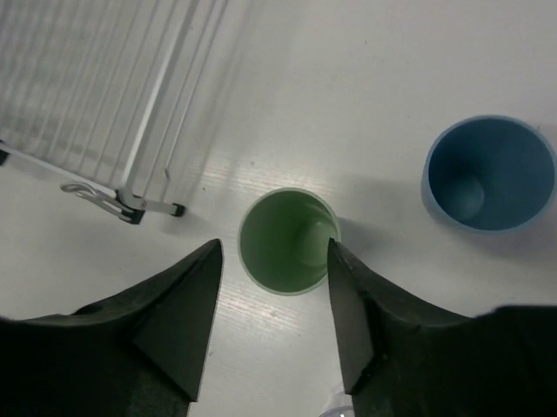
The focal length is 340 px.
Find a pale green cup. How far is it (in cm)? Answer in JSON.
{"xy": [287, 229], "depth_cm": 33.2}
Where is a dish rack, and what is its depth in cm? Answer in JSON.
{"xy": [99, 76], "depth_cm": 44.6}
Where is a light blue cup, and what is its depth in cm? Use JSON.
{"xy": [488, 180], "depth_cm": 29.7}
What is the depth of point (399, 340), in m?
0.05
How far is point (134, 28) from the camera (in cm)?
43.8
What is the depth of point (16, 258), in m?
0.45
